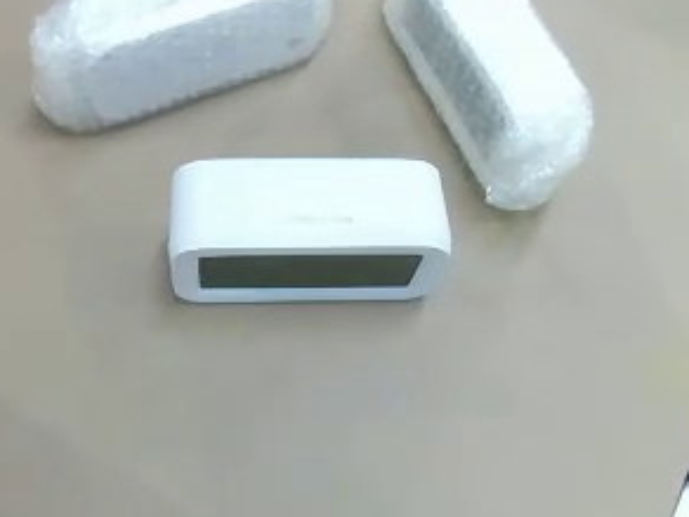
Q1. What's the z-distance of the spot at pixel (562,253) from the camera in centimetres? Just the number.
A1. 49.2

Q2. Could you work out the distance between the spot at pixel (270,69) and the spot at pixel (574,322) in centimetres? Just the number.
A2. 23.1

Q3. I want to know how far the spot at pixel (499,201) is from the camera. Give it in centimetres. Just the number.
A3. 46.7

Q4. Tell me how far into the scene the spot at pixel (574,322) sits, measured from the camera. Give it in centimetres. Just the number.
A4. 47.5

